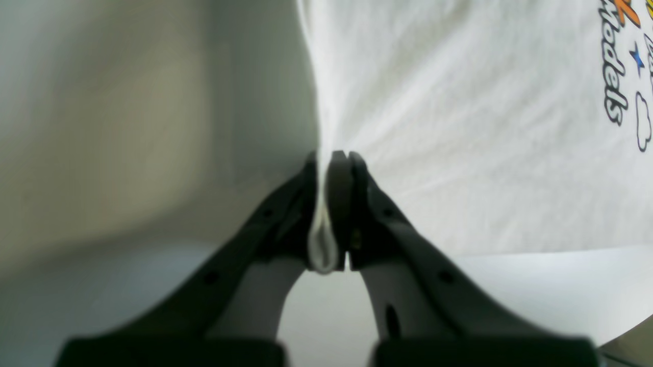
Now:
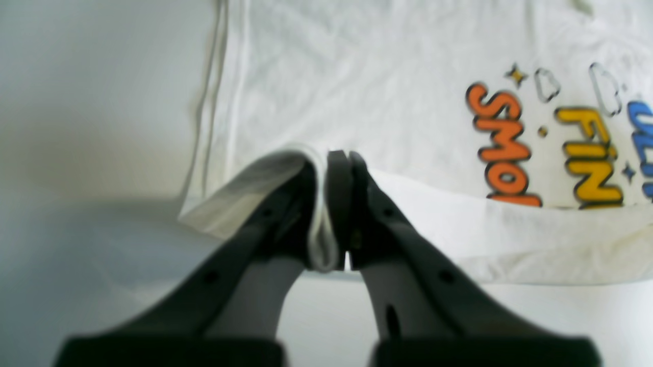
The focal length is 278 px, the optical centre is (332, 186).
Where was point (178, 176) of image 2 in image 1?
out of view
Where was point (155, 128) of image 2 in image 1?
out of view
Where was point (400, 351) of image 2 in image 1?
on the gripper
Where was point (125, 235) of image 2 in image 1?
out of view
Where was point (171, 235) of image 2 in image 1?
out of view
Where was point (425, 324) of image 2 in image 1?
on the gripper
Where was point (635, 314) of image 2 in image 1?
out of view
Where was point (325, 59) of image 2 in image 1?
out of view
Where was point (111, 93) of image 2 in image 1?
out of view
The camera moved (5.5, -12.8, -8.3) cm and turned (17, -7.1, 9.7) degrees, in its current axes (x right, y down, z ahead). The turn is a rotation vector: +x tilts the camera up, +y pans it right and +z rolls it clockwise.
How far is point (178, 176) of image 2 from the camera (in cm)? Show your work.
Same point in image 1: out of view, so can't triangulate
Estimated depth ≈ 21.9 cm
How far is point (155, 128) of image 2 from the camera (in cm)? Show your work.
Same point in image 1: out of view, so can't triangulate
Estimated depth ≈ 22.5 cm
